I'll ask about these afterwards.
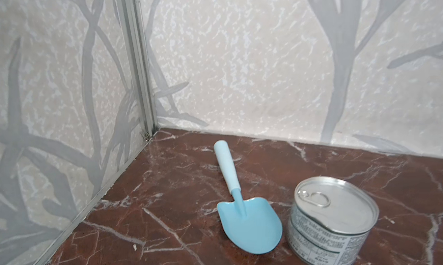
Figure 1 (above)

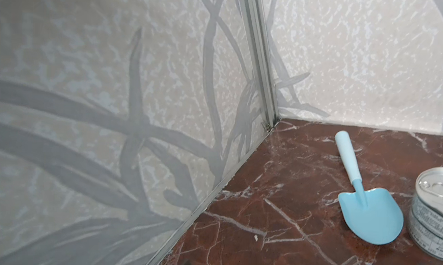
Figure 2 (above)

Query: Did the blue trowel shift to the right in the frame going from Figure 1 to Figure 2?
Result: yes
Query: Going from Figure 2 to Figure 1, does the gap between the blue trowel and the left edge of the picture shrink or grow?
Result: shrink
